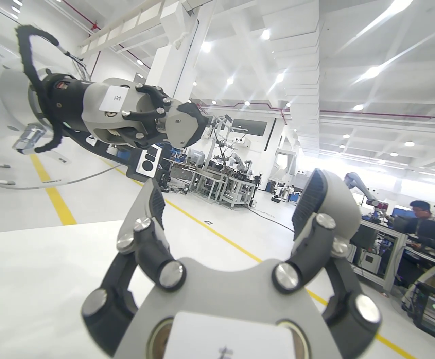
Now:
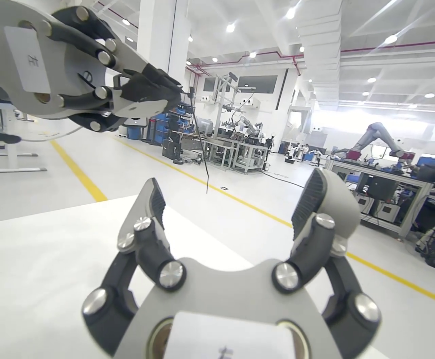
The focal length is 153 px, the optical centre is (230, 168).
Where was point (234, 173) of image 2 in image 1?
[220, 207]
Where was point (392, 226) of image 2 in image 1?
[376, 278]
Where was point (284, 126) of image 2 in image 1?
[271, 166]
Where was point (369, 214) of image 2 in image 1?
[353, 263]
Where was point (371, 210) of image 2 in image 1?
[355, 259]
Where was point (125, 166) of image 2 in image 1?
[105, 189]
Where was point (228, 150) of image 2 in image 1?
[217, 183]
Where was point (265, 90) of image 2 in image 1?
[256, 133]
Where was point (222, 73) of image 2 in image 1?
[219, 114]
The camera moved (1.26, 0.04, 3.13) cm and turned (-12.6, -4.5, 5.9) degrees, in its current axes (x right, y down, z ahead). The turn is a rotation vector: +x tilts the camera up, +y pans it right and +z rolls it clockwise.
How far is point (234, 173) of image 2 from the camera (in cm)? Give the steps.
Same point in image 1: (220, 207)
Lens distortion: small
Without the rotation = (220, 207) rotated by (12.6, 4.5, -5.9) degrees = (234, 173)
Shift in x = 234 − 234 = 0 px, too small to triangulate
Depth ≈ 395.7 cm
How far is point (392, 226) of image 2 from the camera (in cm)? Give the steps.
Same point in image 1: (376, 278)
Lens distortion: small
Without the rotation = (376, 278) rotated by (12.6, 4.5, -5.9) degrees = (390, 225)
Shift in x = 390 − 392 = -2 px, too small to triangulate
Depth ≈ 224.7 cm
